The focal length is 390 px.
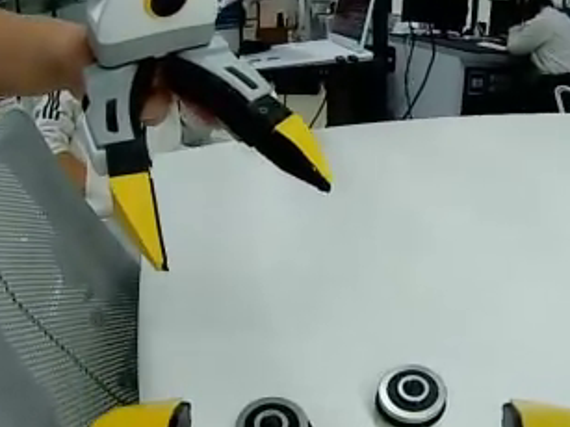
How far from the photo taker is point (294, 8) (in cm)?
375.0

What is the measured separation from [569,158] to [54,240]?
73.2 centimetres

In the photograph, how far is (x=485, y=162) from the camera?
1.742 ft

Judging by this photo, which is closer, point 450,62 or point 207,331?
point 207,331

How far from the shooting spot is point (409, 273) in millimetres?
330

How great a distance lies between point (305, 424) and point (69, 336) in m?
0.18

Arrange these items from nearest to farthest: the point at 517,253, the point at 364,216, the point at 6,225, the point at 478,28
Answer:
the point at 6,225, the point at 517,253, the point at 364,216, the point at 478,28

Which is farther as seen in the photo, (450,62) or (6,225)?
(450,62)

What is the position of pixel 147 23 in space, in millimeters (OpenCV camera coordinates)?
(-78, -103, 188)

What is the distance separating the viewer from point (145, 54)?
20.7cm

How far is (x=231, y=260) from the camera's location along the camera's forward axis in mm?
368

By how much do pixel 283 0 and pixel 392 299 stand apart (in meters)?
4.08

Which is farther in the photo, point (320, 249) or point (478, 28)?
point (478, 28)

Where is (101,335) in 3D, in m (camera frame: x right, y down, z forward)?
(-0.153, 0.097, 0.286)

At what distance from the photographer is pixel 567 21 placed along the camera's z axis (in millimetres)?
1474

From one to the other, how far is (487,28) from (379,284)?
3.14 meters

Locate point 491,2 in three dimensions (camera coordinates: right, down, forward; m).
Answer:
(1.729, -1.871, 2.721)

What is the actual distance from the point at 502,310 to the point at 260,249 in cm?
22.8

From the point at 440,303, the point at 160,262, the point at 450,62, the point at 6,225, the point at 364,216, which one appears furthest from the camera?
the point at 450,62

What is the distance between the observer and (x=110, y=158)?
0.19 metres

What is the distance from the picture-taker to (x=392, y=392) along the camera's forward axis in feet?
0.69

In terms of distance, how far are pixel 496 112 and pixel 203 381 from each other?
2.27m

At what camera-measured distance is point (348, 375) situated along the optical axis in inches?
9.61
